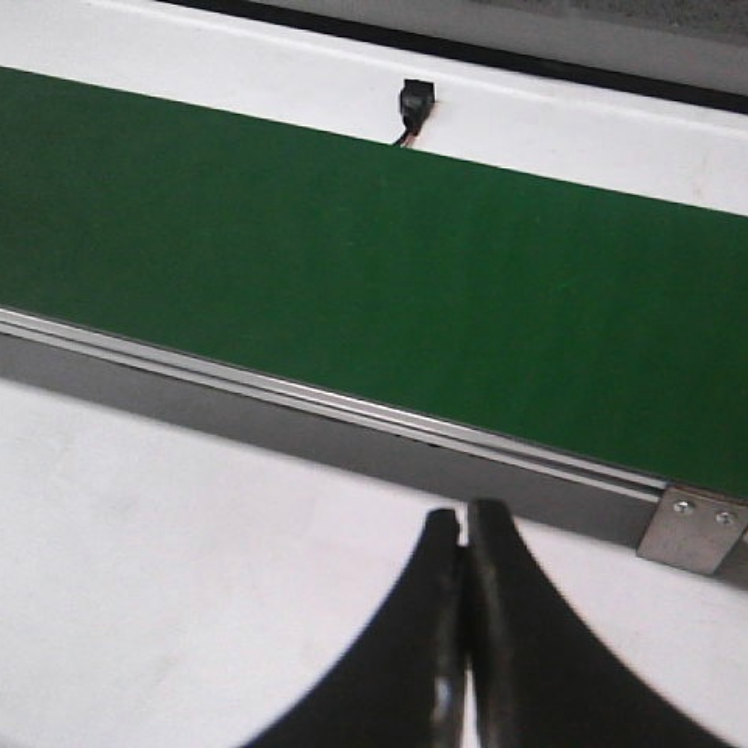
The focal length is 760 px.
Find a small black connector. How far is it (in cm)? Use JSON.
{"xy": [418, 97], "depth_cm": 49.4}
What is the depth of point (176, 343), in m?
0.319
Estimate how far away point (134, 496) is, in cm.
35.7
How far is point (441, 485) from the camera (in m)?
0.342
